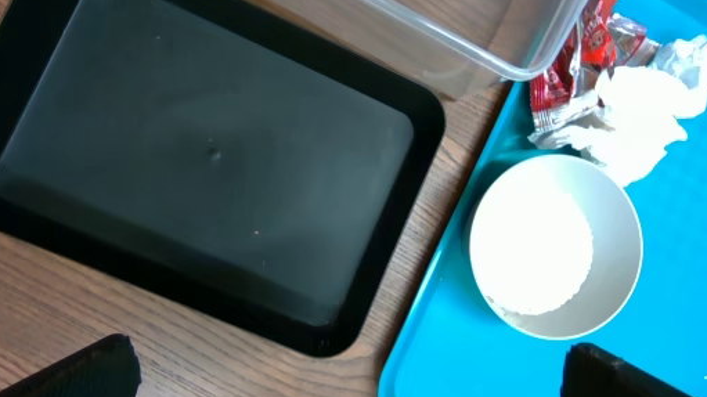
- viewer distance to point [305, 29]: 11.7 inches
- viewer distance to point [197, 316]: 12.2 inches
- viewer distance to point [612, 80]: 11.8 inches
- viewer distance to point [217, 327]: 12.2 inches
